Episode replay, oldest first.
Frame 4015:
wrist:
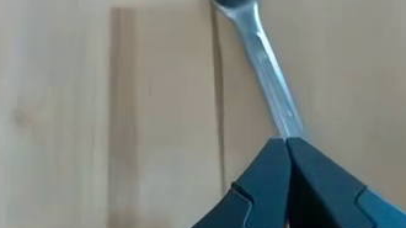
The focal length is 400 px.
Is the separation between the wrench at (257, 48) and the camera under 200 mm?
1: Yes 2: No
1: Yes
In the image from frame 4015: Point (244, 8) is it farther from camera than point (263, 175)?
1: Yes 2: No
1: Yes
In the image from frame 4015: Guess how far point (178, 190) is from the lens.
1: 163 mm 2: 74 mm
1: 163 mm
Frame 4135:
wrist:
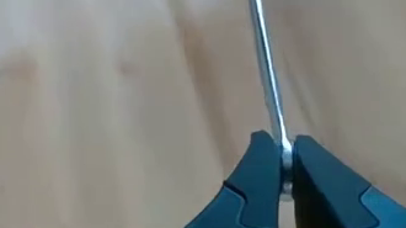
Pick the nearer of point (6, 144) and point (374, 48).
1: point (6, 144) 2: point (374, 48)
2: point (374, 48)
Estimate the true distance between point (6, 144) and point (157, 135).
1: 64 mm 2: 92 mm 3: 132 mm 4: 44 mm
2: 92 mm
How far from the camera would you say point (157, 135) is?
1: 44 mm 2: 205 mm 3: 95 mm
2: 205 mm
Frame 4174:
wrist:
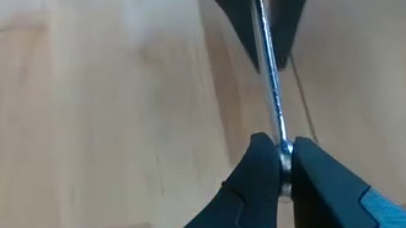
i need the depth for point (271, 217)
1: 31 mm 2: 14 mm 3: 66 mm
3: 66 mm
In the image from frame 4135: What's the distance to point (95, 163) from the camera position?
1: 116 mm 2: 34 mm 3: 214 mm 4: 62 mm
3: 214 mm
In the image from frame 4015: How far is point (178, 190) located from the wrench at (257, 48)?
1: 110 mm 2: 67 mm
2: 67 mm
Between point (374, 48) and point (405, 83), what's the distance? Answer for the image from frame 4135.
21 mm
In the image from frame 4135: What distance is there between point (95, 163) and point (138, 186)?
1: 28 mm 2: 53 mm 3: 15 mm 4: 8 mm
1: 28 mm
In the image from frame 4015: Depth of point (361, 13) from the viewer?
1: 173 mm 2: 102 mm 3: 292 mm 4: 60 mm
1: 173 mm
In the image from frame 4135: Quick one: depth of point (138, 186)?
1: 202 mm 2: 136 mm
1: 202 mm
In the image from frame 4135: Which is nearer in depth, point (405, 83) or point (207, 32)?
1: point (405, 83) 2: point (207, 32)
1: point (405, 83)
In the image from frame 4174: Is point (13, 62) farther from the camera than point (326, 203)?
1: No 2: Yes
2: Yes
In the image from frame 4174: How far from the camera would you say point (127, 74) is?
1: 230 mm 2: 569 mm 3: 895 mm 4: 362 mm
1: 230 mm
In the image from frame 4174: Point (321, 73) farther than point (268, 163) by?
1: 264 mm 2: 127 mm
2: 127 mm
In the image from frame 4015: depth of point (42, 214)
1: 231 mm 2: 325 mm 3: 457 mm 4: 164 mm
4: 164 mm
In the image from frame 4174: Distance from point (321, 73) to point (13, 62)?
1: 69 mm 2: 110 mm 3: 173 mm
3: 173 mm
